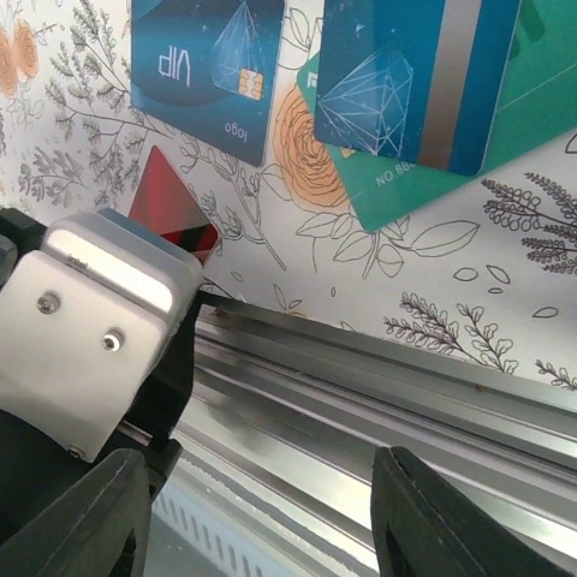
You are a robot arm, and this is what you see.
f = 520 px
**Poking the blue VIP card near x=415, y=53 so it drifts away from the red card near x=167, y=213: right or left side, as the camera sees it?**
left

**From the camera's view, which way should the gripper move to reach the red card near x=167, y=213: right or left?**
left

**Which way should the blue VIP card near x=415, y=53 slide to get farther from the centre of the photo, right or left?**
right

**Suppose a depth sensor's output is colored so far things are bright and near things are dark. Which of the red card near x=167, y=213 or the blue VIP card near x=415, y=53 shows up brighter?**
the red card

